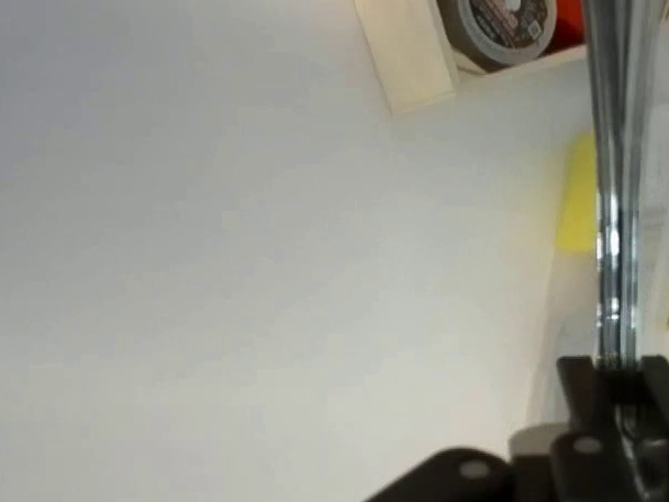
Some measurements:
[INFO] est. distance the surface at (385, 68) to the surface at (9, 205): 16.8 cm
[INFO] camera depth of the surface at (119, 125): 35.1 cm
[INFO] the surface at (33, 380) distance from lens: 34.0 cm
